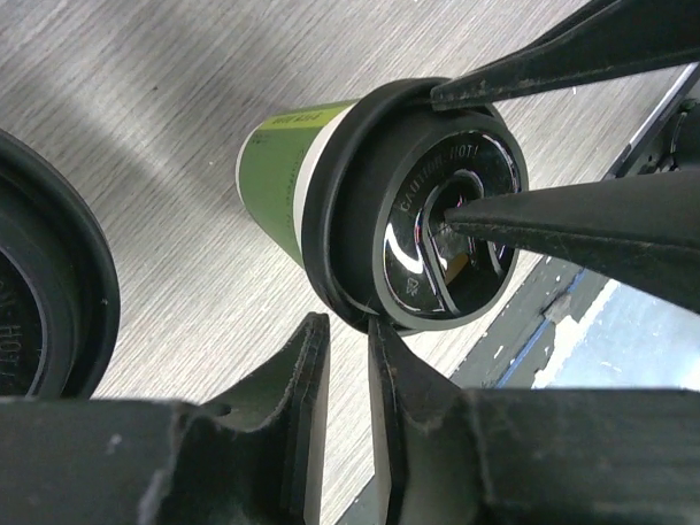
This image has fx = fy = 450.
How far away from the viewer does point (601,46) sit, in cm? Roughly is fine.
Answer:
9 centimeters
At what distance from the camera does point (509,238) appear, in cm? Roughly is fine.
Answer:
12 centimeters
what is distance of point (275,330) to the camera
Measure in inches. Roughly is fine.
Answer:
10 inches
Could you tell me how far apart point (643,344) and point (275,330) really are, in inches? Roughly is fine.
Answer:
19 inches
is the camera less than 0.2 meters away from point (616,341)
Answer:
no
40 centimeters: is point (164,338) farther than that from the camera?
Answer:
no
